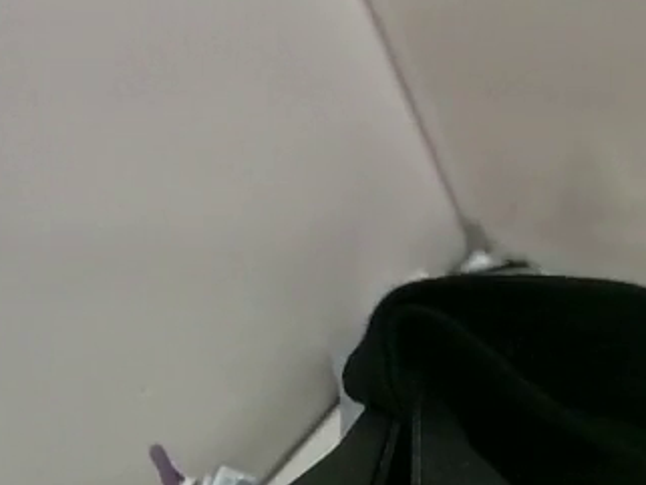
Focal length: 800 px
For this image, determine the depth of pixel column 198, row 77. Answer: 831 millimeters.
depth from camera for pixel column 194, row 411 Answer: 902 millimeters.
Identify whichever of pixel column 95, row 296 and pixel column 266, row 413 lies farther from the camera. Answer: Pixel column 266, row 413.
